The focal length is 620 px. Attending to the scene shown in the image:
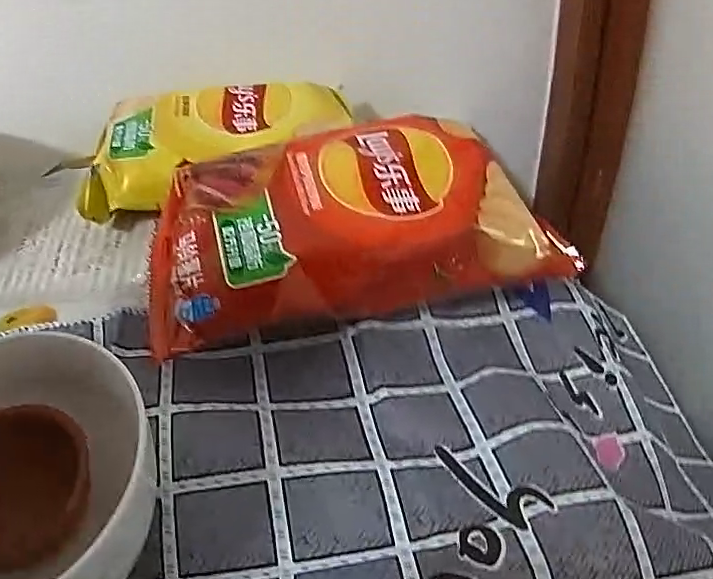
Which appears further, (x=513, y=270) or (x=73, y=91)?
(x=73, y=91)

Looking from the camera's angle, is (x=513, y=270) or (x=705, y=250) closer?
(x=513, y=270)

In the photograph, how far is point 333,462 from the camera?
0.233m

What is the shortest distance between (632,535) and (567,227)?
384 mm

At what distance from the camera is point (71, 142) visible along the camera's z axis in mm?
461

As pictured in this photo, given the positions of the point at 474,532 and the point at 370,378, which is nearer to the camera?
the point at 474,532

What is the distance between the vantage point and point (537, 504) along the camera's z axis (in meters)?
0.206

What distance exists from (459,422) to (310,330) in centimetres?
8.7

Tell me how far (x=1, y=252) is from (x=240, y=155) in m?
0.194

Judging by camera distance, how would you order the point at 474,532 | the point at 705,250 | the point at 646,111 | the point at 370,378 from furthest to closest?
the point at 646,111
the point at 705,250
the point at 370,378
the point at 474,532

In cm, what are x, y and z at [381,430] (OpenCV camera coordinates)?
(1.1, 5.9, 25.3)

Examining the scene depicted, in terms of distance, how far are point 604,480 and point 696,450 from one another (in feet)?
0.406

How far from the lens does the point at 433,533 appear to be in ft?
0.681

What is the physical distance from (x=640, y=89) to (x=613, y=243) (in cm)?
13.9

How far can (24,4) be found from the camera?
15.11 inches

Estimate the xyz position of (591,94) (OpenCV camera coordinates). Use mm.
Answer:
(190, -168, 465)

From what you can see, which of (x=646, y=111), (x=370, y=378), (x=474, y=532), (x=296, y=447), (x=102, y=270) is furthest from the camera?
(x=646, y=111)

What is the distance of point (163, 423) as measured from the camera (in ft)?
0.804

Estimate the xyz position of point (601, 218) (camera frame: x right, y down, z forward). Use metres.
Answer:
(0.212, -0.071, 0.510)

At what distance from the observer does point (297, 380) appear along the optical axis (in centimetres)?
27.7

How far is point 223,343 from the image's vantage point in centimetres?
29.3

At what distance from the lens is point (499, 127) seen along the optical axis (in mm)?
520

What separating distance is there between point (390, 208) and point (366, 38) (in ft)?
0.781
